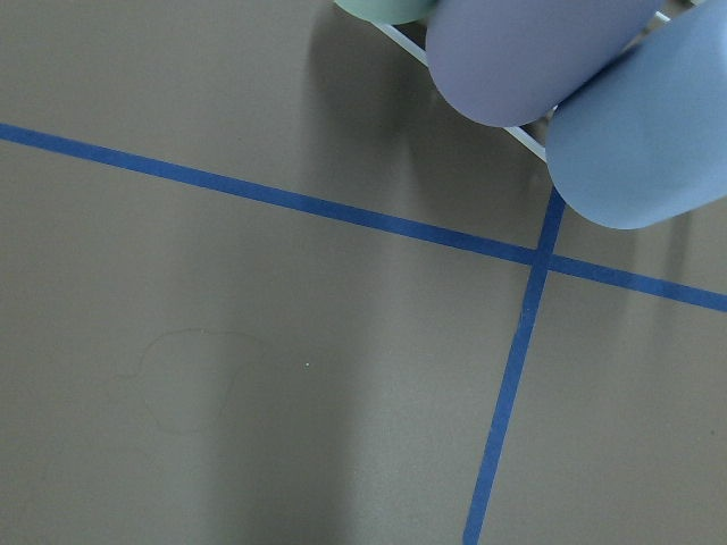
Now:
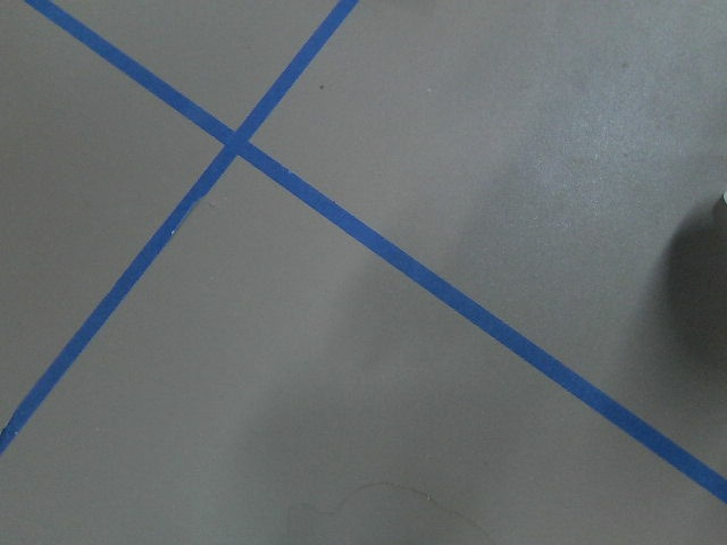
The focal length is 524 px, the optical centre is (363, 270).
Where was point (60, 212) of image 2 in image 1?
out of view
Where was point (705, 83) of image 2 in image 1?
out of view
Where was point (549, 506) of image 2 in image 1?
[292, 297]
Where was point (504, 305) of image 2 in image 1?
[202, 158]
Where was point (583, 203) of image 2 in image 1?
[231, 47]
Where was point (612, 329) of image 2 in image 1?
[290, 141]
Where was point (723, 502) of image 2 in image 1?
[415, 238]
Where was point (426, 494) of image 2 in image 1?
[200, 328]
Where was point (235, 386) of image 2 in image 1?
[23, 312]
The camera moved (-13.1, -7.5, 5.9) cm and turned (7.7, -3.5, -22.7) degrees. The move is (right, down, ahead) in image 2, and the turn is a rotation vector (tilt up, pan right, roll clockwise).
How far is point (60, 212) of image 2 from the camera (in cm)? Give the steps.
In image 1: out of view, so can't triangulate
Depth ≈ 31.5 cm
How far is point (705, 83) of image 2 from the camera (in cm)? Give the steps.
In image 1: out of view, so can't triangulate
Depth ≈ 28.8 cm
